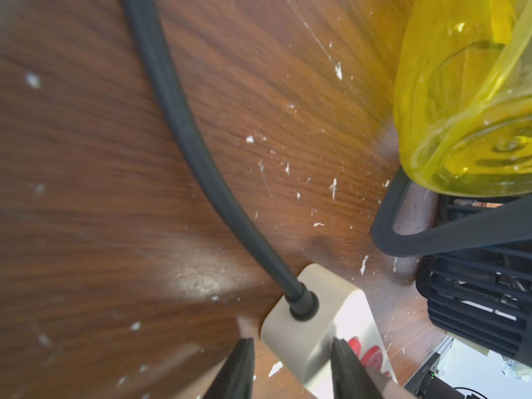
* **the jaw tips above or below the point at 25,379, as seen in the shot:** above
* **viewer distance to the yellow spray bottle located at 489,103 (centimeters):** 8.0
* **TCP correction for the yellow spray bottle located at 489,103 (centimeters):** right by 7.1; up by 8.5
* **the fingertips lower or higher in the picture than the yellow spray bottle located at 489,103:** lower
